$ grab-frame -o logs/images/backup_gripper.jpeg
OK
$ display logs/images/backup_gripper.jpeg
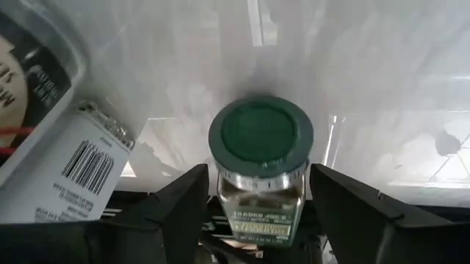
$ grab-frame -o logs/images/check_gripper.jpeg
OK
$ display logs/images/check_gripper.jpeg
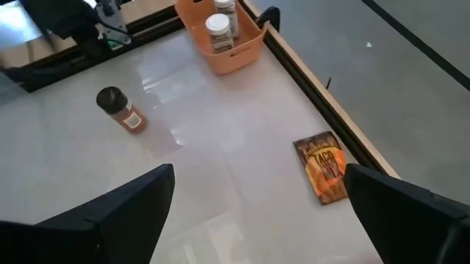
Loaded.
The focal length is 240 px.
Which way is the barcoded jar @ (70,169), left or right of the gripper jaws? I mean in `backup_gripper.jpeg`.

The barcoded jar @ (70,169)? left.

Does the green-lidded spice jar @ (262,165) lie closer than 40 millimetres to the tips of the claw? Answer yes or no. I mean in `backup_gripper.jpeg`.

yes

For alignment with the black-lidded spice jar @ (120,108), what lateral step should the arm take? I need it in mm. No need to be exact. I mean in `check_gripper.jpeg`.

It's 218 millimetres left.

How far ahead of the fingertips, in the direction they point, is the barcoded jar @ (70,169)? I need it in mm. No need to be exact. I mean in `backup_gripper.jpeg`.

About 9 millimetres.

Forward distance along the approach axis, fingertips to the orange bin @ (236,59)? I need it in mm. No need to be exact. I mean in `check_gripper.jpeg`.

Approx. 420 millimetres.

